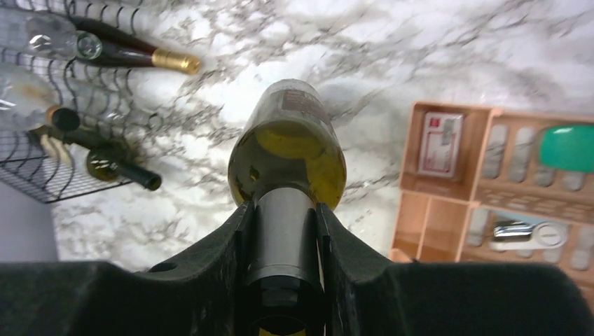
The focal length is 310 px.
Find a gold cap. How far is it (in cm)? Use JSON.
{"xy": [180, 62], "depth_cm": 42.3}
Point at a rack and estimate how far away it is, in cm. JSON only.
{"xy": [500, 183], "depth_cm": 32.4}
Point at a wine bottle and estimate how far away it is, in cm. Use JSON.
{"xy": [29, 108], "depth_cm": 38.6}
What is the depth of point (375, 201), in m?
0.388
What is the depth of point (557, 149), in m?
0.283
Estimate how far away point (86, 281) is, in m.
0.033
